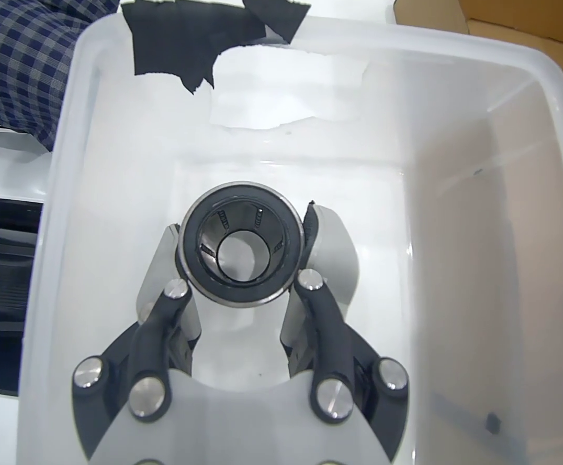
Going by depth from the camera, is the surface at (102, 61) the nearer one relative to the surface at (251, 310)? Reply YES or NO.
YES.
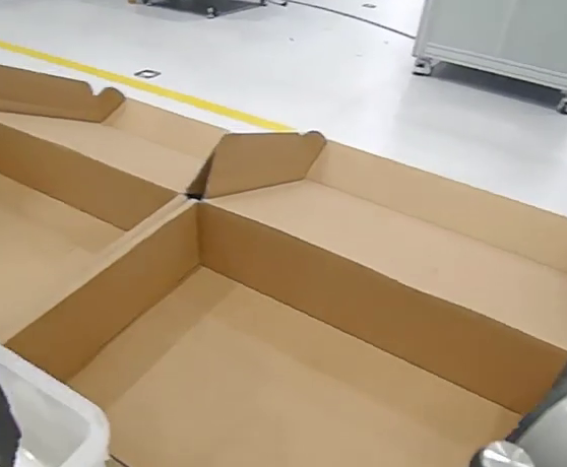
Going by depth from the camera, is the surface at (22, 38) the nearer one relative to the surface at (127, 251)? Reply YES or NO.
NO.
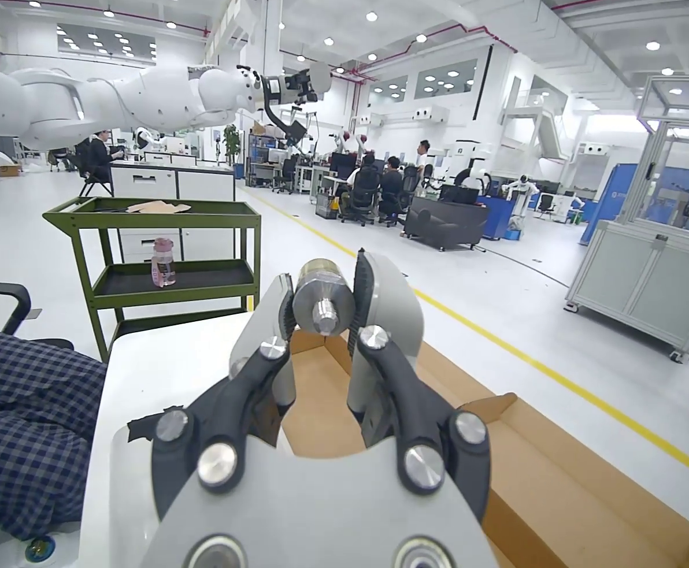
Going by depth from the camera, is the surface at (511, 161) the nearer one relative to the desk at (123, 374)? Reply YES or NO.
NO.
